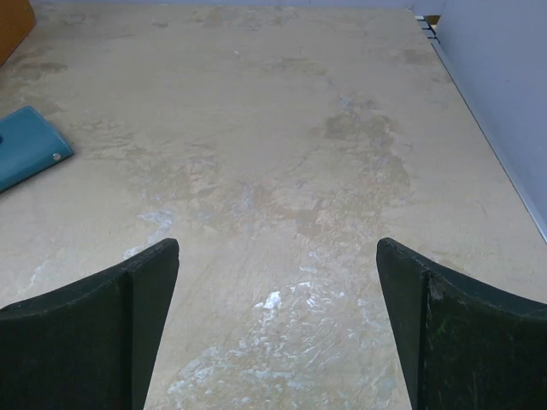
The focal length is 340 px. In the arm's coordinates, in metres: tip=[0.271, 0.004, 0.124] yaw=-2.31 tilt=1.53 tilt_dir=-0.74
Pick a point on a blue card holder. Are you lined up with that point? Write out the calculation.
Blue card holder: pixel (32, 145)
Going straight down, the gripper lands at: (274, 327)
Error right in the image ≈ -0.232 m
Error up in the image ≈ 0.159 m
Image right, in the arm's axes = (cos(yaw), sin(yaw)) = (cos(-2.31), sin(-2.31)) = (-0.674, -0.739)
Image up, in the arm's axes = (-sin(yaw), cos(yaw)) = (0.739, -0.674)
Move = error right · image right + error up · image up = -0.232 · (-0.674, -0.739) + 0.159 · (0.739, -0.674) = (0.274, 0.064) m
Goal = tip + move = (0.271, 0.004) + (0.274, 0.064) = (0.545, 0.068) m
Distance to move = √(0.274² + 0.064²) = 0.281 m
Lined up (within 0.02 m)? 0.281 ≥ 0.02, so no
